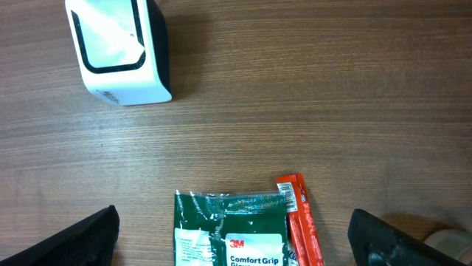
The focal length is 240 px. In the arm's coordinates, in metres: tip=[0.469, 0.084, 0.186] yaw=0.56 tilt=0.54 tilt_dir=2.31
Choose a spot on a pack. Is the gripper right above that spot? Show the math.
Pack: at (230, 225)
Where the gripper would land: (252, 177)
Offset right in the image ≈ -0.023 m
Offset up in the image ≈ -0.050 m
Image right, in the arm's axes = (cos(yaw), sin(yaw)) = (cos(0.56), sin(0.56)) = (0.847, 0.531)
Image up, in the arm's axes = (-sin(yaw), cos(yaw)) = (-0.531, 0.847)
Move = offset right × image right + offset up × image up = -0.023 × (0.847, 0.531) + (-0.050) × (-0.531, 0.847) = (0.007, -0.055) m
New position = tip + move = (0.469, 0.084) + (0.007, -0.055) = (0.476, 0.029) m
Length of the move = √(0.007² + (-0.055)²) = 0.055 m
Lined up (within 0.02 m)? 0.055 ≥ 0.02, so no
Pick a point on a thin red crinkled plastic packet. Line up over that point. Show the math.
Thin red crinkled plastic packet: at (290, 183)
Where the gripper would land: (252, 177)
Offset right in the image ≈ 0.044 m
Offset up in the image ≈ -0.005 m
Image right, in the arm's axes = (cos(yaw), sin(yaw)) = (cos(0.56), sin(0.56)) = (0.847, 0.531)
Image up, in the arm's axes = (-sin(yaw), cos(yaw)) = (-0.531, 0.847)
Move = offset right × image right + offset up × image up = 0.044 × (0.847, 0.531) + (-0.005) × (-0.531, 0.847) = (0.040, 0.019) m
New position = tip + move = (0.469, 0.084) + (0.040, 0.019) = (0.509, 0.103) m
Length of the move = √(0.040² + 0.019²) = 0.044 m
Lined up already (within 0.02 m)? 0.044 ≥ 0.02, so no
